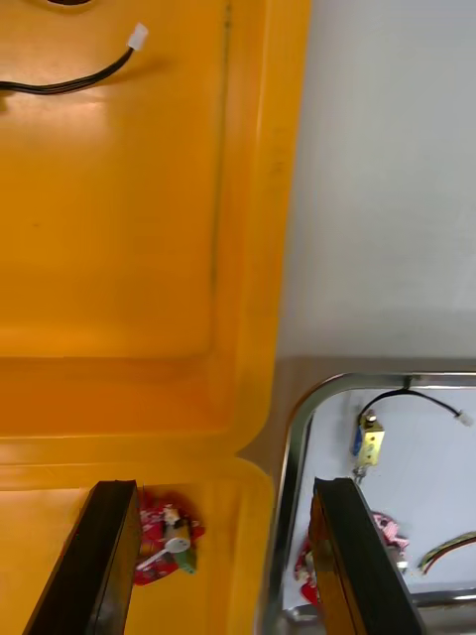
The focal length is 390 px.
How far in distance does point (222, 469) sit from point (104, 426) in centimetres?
5.9

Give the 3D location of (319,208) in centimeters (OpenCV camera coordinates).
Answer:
(5.1, -5.5, 21.7)

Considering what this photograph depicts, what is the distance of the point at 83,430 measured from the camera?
0.562 ft

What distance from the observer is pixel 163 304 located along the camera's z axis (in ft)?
0.73

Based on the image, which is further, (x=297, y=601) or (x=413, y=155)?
(x=297, y=601)

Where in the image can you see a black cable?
(69,85)

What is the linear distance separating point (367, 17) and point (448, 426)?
26.3 centimetres

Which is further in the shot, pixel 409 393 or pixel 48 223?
pixel 409 393

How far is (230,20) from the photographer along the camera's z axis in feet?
0.59

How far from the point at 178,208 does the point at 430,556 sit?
1.145ft

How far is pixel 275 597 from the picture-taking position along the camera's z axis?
0.30m

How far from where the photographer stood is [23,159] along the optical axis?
0.19m

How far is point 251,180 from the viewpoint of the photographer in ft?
0.47

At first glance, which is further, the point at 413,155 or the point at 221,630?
the point at 221,630

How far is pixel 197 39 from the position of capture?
18.1cm

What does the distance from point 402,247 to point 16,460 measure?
23.0cm

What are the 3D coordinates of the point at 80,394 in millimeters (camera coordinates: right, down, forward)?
(-75, 44, 198)

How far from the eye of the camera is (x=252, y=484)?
0.19 metres
